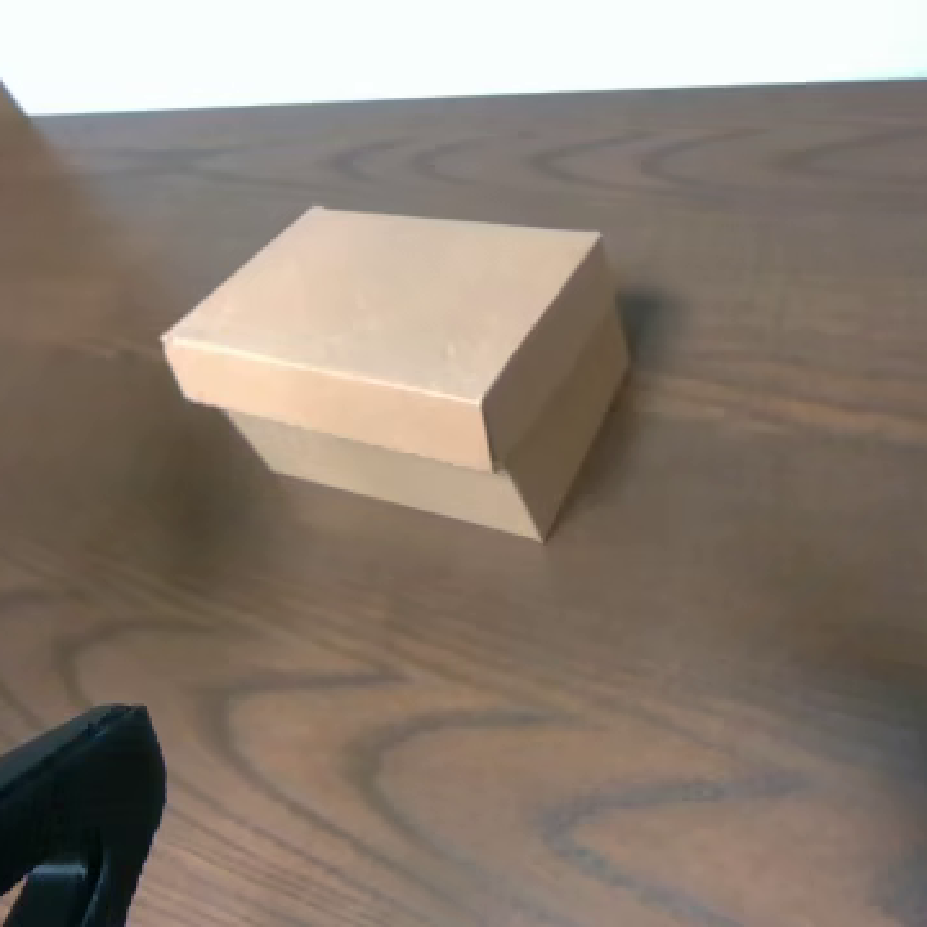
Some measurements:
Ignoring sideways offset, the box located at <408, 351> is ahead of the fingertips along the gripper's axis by 30.0 cm.
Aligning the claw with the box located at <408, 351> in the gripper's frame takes 6.8 cm left and 4.4 cm down.
